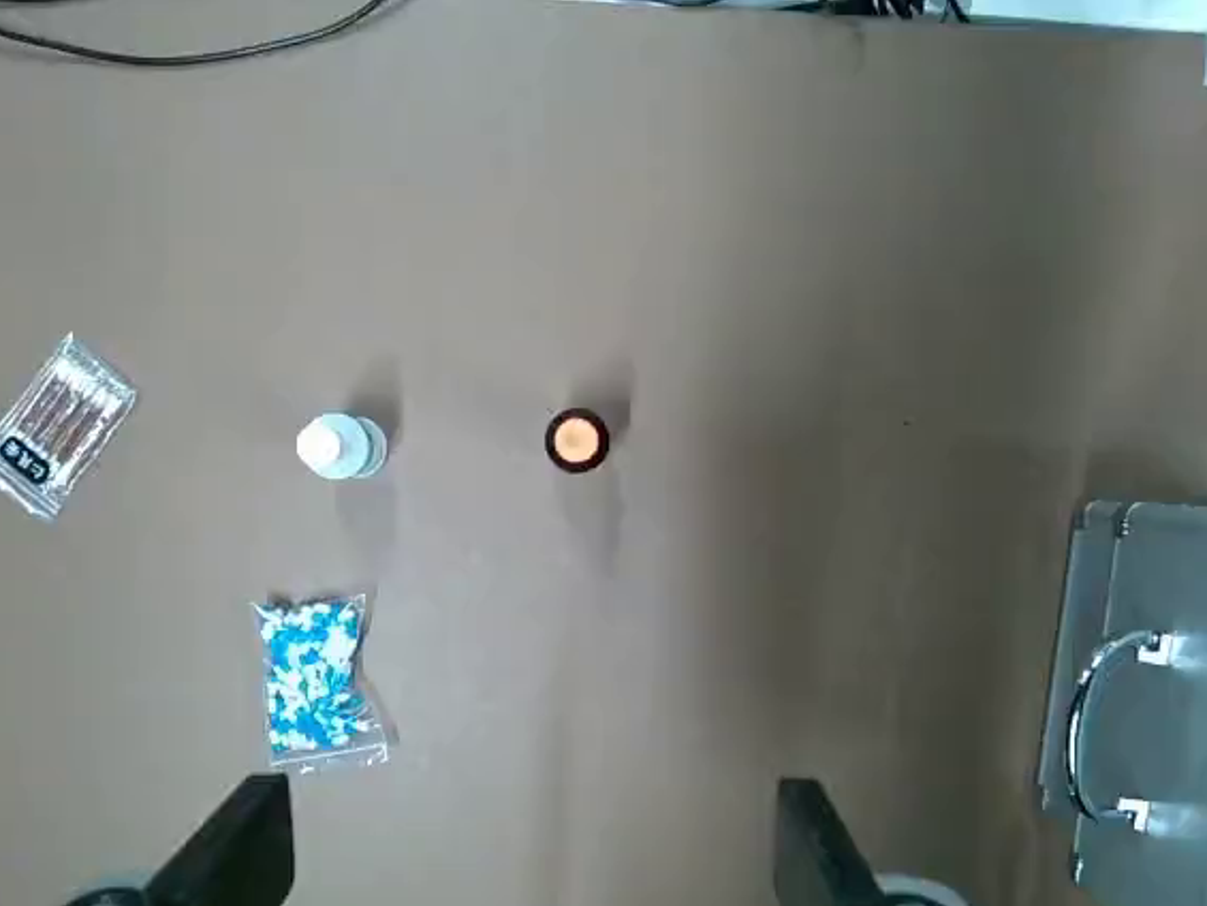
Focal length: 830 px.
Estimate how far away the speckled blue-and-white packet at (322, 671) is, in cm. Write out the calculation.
Physical span ≈ 13.1 cm
Edges: (316, 602), (330, 764)
Apparent span = sqrt((330 - 316)^2 + (764 - 602)^2) = 163 px
Depth = focal length * physical span / apparent span = 830 * 13.1 / 163 = 66.7 cm
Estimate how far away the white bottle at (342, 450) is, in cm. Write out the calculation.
Physical span ≈ 4.5 cm
Edges: (342, 413), (342, 479)
Apparent span = 479 - 413 = 66 px
Depth = focal length * physical span / apparent span = 830 * 4.5 / 66 = 56.6 cm
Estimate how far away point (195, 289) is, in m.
0.633
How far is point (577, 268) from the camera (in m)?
0.630
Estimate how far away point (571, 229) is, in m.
0.628
